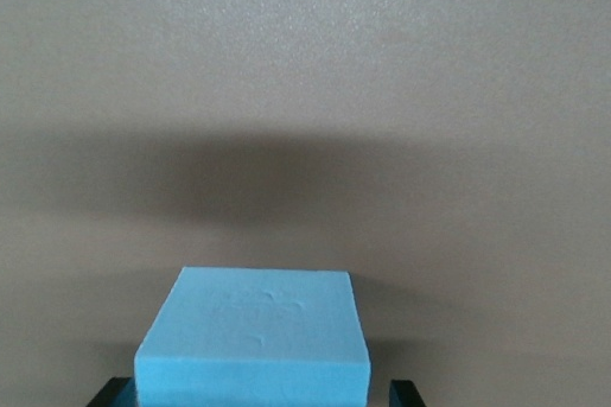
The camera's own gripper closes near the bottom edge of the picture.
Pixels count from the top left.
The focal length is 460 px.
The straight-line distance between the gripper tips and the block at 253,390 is 5.2cm.
